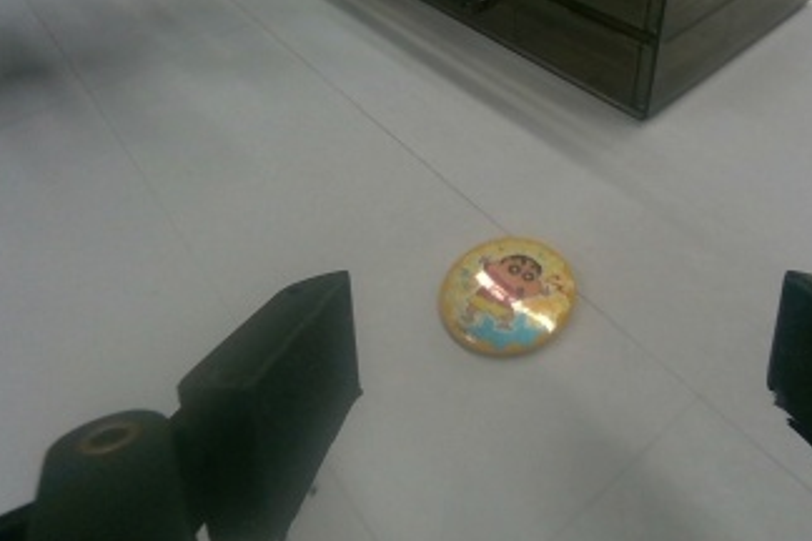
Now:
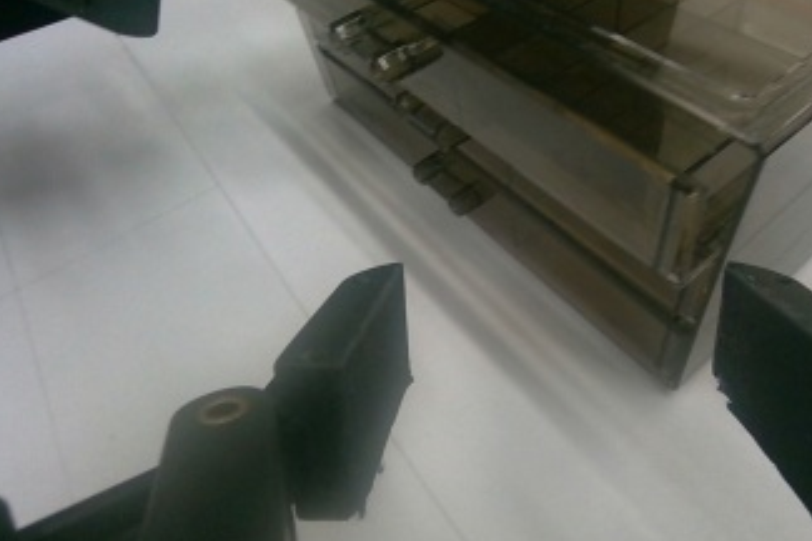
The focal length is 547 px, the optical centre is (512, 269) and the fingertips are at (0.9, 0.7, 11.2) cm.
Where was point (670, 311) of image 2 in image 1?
[640, 28]
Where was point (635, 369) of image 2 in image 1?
[613, 114]
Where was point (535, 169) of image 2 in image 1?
out of view
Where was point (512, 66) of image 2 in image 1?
out of view
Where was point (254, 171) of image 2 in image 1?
[289, 9]
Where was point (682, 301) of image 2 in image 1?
[649, 16]
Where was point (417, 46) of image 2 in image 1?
out of view
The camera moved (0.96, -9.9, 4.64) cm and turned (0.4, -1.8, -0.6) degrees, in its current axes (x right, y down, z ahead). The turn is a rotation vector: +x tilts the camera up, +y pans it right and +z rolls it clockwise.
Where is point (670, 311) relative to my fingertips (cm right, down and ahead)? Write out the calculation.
Same point in image 1: (640, 28)
Lens distortion: small
With the camera's turn undone = (640, 28) rotated by (-0.4, 1.8, 0.6) degrees = (660, 32)
Shift in y = 32 - 311 = -279 px
Pixels from centre = 32 - 269 = -237 px
Depth = (focal length * move down - pixels from centre * move ahead) / shift = (547 * (-9.9) - (-237) * 4.64) / (-279) = (-5415.3 - (-1099.68)) / (-279) = -4315.62 / (-279) = 15.5 cm
Right of the camera = (x - centre x) * depth / focal length = (670 - 512) * 15.5 / 547 = 4.5 cm
Down from the camera = (y - centre y) * depth / focal length = (311 - 269) * 15.5 / 547 = 1.2 cm
Offset = (right, down, depth) - fingertips = (4.5, 1.2, 15.5) - (0.9, 0.7, 11.2) = (3.6, 0.5, 4.3) cm
Between the fingers? no
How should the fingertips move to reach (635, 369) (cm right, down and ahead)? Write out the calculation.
Same point in image 1: (613, 114)
Lens distortion: small
With the camera's turn undone = (613, 114) rotated by (-0.4, 1.8, 0.6) degrees = (632, 118)
Shift in y = 118 - 369 = -251 px
Pixels from centre = 118 - 269 = -151 px
Depth = (focal length * move down - pixels from centre * move ahead) / shift = (547 * (-9.9) - (-151) * 4.64) / (-251) = (-5415.3 - (-700.64)) / (-251) = -4714.66 / (-251) = 18.8 cm
Right of the camera = (x - centre x) * depth / focal length = (635 - 512) * 18.8 / 547 = 4.2 cm
Down from the camera = (y - centre y) * depth / focal length = (369 - 269) * 18.8 / 547 = 3.4 cm
Offset = (right, down, depth) - fingertips = (4.2, 3.4, 18.8) - (0.9, 0.7, 11.2) = (3.3, 2.7, 7.6) cm
Between the fingers? no
